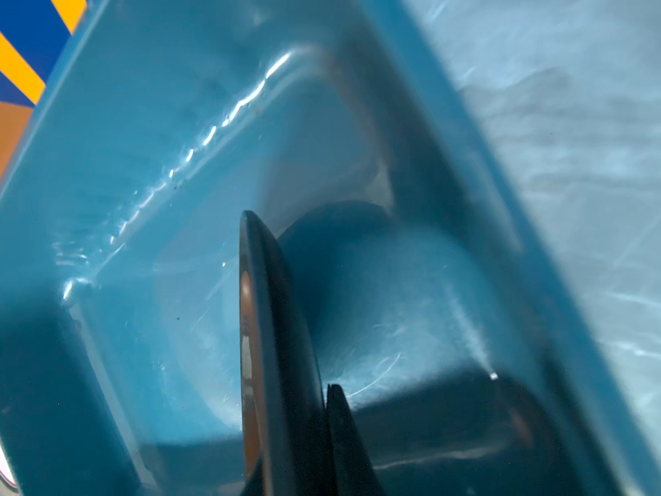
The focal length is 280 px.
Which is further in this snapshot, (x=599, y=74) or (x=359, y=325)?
(x=359, y=325)

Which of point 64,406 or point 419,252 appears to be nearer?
point 419,252

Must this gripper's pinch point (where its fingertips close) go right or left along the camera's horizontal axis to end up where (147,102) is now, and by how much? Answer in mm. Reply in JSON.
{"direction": "left", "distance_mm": 77}

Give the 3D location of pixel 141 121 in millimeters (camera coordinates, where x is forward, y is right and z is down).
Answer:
(129, -93, -58)

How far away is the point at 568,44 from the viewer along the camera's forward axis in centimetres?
10.4

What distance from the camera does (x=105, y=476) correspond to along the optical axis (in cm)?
22.2

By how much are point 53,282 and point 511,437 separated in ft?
1.067

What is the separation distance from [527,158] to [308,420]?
0.118 m

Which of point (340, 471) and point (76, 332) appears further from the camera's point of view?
point (76, 332)

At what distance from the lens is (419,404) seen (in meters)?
0.142

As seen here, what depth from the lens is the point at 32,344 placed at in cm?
21.3

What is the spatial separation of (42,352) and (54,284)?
53 millimetres

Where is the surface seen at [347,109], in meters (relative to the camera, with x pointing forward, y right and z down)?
(0.127, 0.007, -0.060)

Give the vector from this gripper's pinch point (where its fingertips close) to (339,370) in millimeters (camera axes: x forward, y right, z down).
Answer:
(59, 12, 15)

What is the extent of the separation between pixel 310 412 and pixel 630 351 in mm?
126

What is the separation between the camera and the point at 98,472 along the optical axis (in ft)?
0.720

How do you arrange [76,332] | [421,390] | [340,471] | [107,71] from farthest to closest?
[76,332] → [421,390] → [107,71] → [340,471]

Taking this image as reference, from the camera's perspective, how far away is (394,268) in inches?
5.28

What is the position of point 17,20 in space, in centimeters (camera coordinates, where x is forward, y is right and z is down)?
(16.5, -20.5, -13.9)

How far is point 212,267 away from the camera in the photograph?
0.176 metres

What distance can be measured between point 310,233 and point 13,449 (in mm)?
265

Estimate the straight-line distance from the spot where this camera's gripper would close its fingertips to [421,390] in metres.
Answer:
0.071

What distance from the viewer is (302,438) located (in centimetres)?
6.2

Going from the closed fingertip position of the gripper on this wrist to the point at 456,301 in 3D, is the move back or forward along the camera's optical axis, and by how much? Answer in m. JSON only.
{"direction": "forward", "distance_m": 0.033}

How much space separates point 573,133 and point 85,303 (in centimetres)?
34.1

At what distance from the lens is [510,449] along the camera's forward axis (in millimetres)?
132

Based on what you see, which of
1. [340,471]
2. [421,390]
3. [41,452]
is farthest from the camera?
[41,452]
